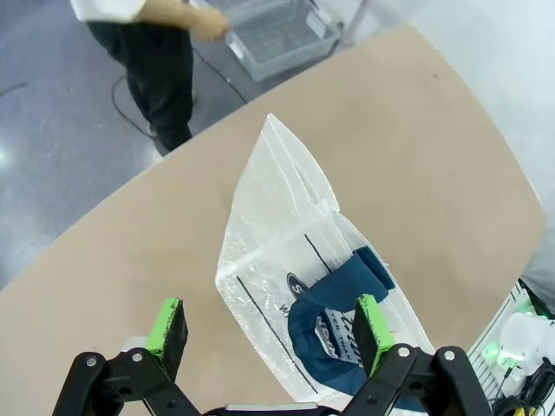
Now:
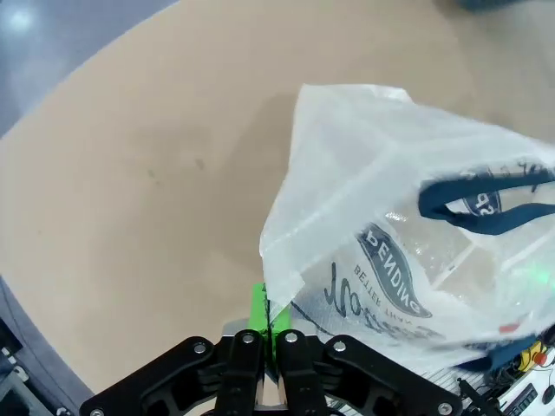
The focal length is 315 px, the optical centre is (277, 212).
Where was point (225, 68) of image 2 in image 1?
[134, 270]
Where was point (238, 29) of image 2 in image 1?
[140, 234]
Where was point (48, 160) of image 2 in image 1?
[20, 339]
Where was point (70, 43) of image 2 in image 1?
[37, 198]
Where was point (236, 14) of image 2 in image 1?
[136, 221]
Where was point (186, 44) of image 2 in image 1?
[104, 251]
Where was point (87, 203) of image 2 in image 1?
[53, 373]
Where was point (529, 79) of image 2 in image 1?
[423, 195]
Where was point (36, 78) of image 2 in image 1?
[10, 229]
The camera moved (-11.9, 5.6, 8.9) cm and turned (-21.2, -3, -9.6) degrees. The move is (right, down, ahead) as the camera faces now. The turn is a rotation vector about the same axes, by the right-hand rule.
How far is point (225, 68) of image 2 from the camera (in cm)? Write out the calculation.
Same point in image 1: (134, 270)
Lens distortion: too large to triangulate
Depth ~ 32.6 cm
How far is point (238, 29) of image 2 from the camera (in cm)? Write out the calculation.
Same point in image 1: (140, 234)
Lens distortion: too large to triangulate
Depth ~ 31.7 cm
